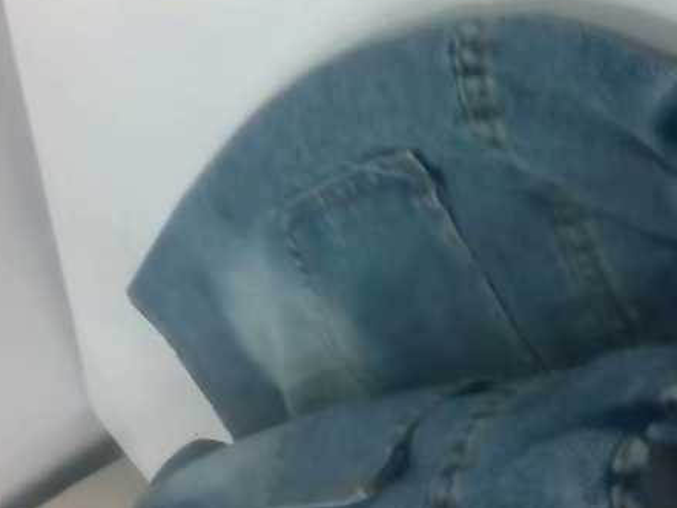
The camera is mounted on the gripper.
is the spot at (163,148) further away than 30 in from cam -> no
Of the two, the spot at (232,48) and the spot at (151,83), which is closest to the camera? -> the spot at (232,48)
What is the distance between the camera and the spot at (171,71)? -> ~13.2 in
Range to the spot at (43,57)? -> ~17.2 in
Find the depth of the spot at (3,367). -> ~32.6 in
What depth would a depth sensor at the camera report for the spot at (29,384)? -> ~35.0 in
